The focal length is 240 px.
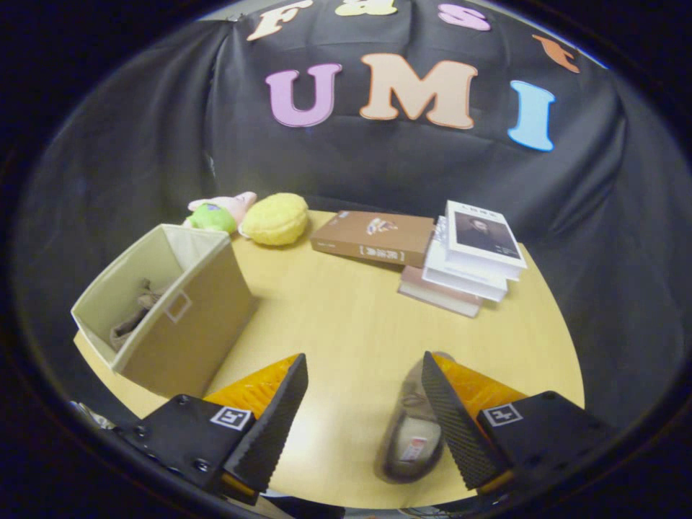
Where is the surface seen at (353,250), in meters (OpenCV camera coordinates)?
(0.016, -0.022, 0.509)

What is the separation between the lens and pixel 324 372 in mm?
316

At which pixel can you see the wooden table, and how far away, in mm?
[349,317], 400 mm

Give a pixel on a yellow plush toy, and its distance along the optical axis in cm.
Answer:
[275, 218], 52.4 cm

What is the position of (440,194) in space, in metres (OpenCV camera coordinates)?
(0.324, -0.262, 0.750)

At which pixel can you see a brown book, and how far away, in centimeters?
[374, 238], 50.2 centimeters

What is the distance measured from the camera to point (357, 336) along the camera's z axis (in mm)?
367

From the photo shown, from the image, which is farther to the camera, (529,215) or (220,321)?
(529,215)

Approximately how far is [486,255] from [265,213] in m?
0.48

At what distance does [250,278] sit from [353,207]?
548 millimetres

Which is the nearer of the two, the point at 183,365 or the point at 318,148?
the point at 183,365

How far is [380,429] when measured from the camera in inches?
9.22

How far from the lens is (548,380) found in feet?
0.81

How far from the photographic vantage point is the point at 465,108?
523mm

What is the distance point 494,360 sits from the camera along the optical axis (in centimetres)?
30.5

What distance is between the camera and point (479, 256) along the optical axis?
1.226 ft

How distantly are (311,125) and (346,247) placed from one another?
0.58m

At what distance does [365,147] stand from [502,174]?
1.557 feet

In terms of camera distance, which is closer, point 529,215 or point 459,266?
point 459,266

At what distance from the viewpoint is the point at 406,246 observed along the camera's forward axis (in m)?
0.46

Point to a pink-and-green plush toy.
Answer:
(218, 211)

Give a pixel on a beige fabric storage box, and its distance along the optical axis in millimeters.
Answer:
(187, 324), 247 millimeters
